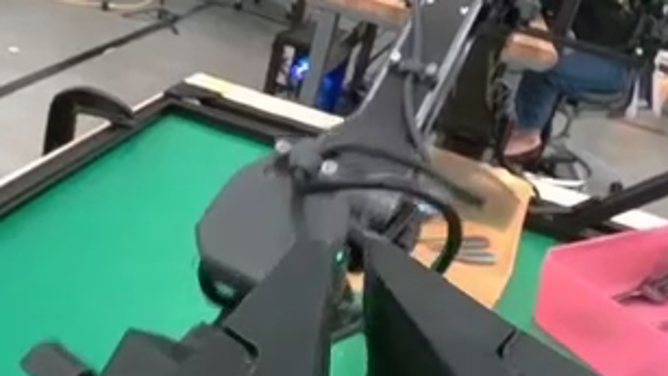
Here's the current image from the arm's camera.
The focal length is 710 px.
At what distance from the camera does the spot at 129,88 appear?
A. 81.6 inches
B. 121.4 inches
B
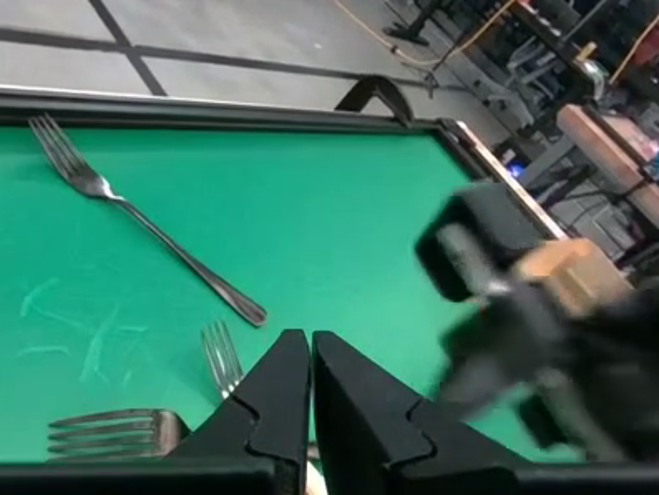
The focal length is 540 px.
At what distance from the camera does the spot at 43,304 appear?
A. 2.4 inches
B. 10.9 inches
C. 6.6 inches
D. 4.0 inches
B
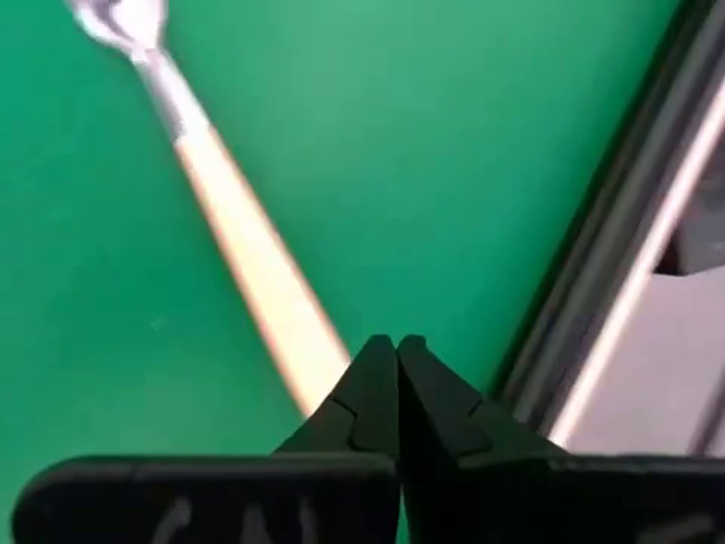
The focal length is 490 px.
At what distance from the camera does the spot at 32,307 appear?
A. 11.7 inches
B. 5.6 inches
B
